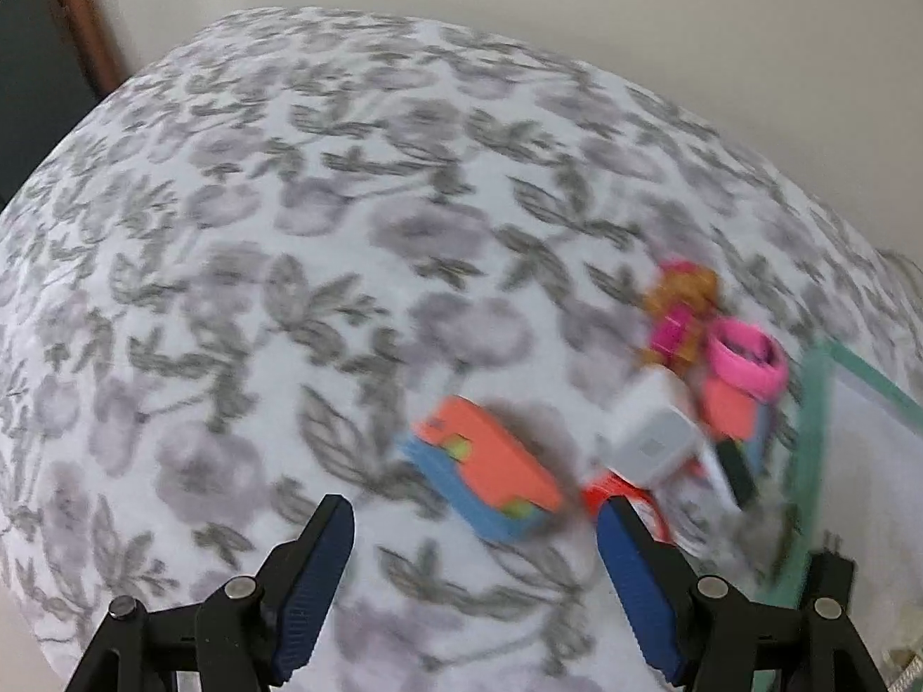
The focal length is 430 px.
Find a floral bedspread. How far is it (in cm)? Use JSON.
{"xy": [324, 224], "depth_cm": 25.0}
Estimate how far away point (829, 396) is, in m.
0.23
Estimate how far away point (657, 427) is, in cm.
17.1
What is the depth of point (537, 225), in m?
0.26
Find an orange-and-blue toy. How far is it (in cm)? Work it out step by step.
Pixel: (475, 464)
Opposite edges: (431, 414), (535, 527)
Span in the image = sqrt((535 - 431)**2 + (527 - 414)**2) = 154 px
Physical span ~ 6.8 cm
Depth = focal length * physical span / span in the image = 430 * 6.8 / 154 = 19.0 cm
